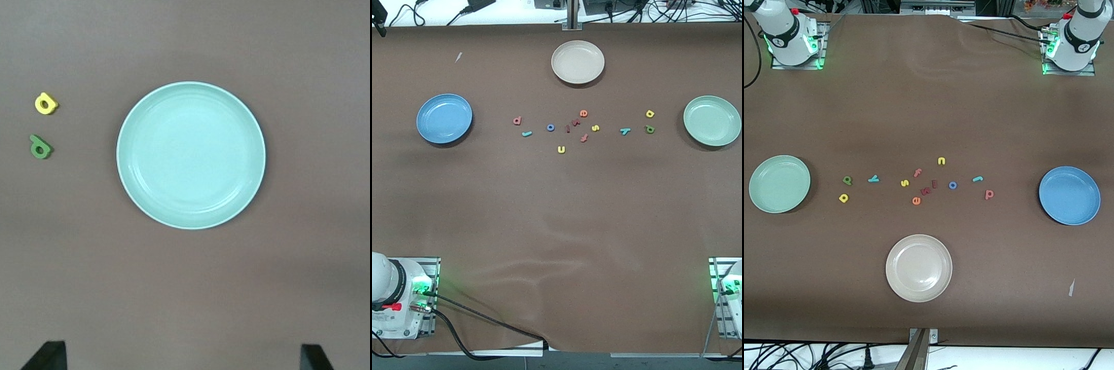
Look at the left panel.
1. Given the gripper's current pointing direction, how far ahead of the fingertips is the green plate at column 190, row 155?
roughly 15.8 inches
